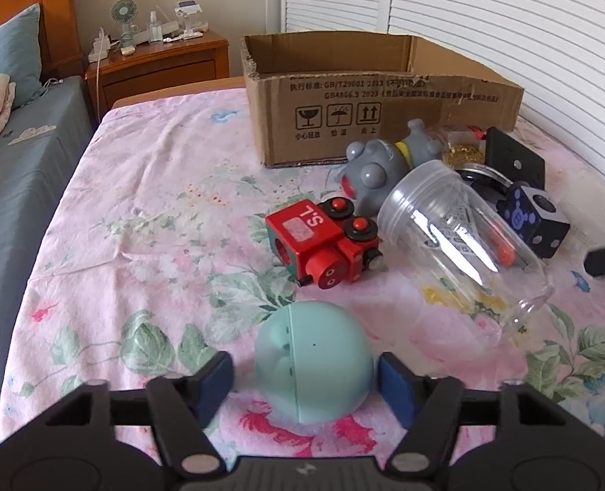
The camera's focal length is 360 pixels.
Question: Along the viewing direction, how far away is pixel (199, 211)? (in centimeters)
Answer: 24.4 centimeters

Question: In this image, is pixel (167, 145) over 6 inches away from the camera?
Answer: Yes

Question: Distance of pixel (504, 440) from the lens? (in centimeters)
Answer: 5.7 centimeters

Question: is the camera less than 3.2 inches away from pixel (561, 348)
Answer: No

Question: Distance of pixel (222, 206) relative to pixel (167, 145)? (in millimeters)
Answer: 127 millimeters

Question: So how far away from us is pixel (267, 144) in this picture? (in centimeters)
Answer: 26.5 centimeters

